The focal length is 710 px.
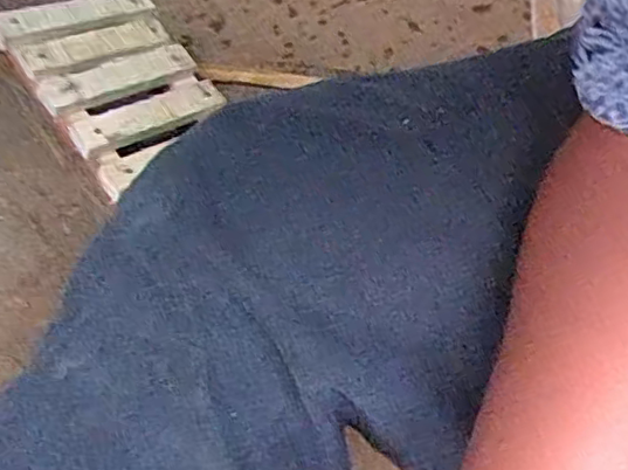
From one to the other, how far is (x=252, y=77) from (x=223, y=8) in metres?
0.131

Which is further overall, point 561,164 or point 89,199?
point 89,199

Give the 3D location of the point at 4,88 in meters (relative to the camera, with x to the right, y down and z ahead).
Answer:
(-0.240, -0.114, 0.552)

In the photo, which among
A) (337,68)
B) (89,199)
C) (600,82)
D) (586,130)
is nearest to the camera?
(600,82)

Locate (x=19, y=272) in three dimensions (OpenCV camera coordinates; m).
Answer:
(-0.188, 0.024, 0.453)

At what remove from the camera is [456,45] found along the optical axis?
699mm

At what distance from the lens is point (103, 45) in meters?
0.552

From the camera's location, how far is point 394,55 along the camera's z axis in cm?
69.3

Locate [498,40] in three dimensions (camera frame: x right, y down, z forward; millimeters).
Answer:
(182, -192, 700)

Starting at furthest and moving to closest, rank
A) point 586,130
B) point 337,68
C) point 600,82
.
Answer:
point 337,68 → point 586,130 → point 600,82

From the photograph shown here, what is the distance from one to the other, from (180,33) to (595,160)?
1.667ft

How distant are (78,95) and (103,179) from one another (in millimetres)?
71

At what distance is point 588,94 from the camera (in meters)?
0.253

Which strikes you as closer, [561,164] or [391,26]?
[561,164]

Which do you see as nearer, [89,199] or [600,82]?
[600,82]

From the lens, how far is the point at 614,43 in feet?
0.804

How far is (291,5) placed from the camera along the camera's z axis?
73.0 cm

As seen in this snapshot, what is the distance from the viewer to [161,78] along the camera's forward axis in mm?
559

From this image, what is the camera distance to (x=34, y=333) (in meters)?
0.444

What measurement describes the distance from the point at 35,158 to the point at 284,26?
0.986 feet

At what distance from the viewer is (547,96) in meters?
0.302

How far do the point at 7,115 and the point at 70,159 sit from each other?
82 mm
